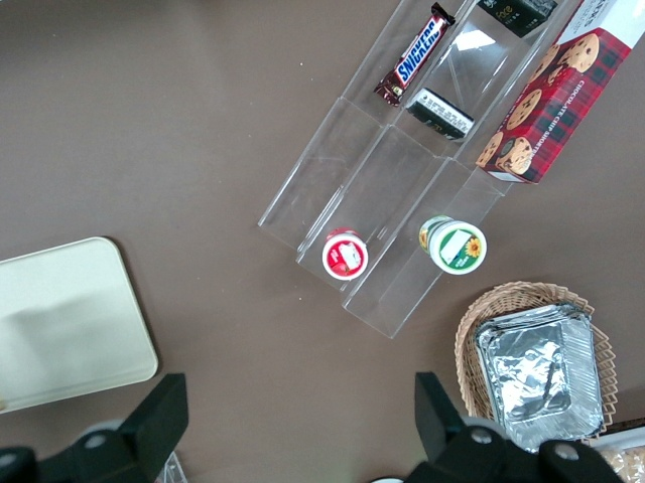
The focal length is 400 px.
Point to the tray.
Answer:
[59, 322]

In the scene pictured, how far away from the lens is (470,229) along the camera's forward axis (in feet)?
1.274

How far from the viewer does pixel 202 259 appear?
63.1 cm

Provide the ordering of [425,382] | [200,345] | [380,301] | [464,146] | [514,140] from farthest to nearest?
1. [200,345]
2. [380,301]
3. [464,146]
4. [514,140]
5. [425,382]

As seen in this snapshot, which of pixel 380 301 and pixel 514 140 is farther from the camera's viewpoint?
pixel 380 301

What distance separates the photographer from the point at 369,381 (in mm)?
661

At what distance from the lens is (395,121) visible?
23.26 inches

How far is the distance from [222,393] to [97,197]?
371 millimetres

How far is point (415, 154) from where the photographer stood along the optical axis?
0.599 metres

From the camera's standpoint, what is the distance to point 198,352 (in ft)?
2.157

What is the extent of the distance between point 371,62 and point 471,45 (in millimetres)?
137

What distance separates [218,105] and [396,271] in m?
0.358

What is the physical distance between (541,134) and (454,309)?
30.7 centimetres

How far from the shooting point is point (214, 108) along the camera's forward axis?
58.8cm

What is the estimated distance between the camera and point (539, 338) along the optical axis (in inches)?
22.80

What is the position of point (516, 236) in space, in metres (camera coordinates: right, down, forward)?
(0.288, -0.002, 0.616)

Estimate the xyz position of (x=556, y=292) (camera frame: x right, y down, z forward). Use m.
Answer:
(0.339, 0.080, 0.598)

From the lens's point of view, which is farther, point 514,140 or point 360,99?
point 360,99
